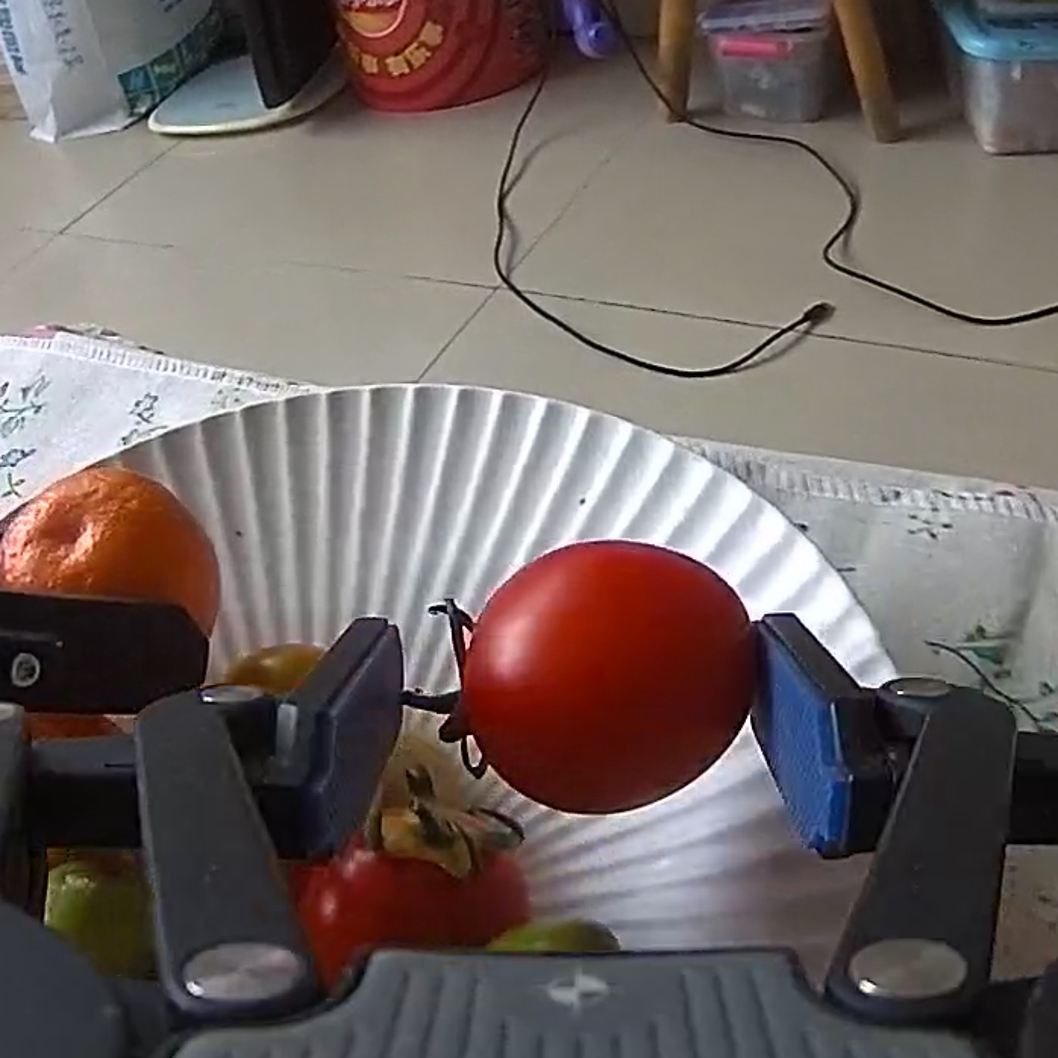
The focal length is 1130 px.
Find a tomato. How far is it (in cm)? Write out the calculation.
Position in the image: (611, 666)
Edge pixels: (607, 543), (607, 813)
Apparent size = 813 − 543 = 270 px
Real size ≈ 3.3 cm
Depth = focal length × real size / apparent size = 1130 × 3.3 / 270 = 13.8 cm
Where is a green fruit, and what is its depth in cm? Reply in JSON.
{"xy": [97, 905], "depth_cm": 14.8}
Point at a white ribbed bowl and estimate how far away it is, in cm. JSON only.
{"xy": [334, 502], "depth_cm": 22.9}
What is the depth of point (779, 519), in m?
0.19
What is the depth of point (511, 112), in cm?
119.2
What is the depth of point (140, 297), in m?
1.03
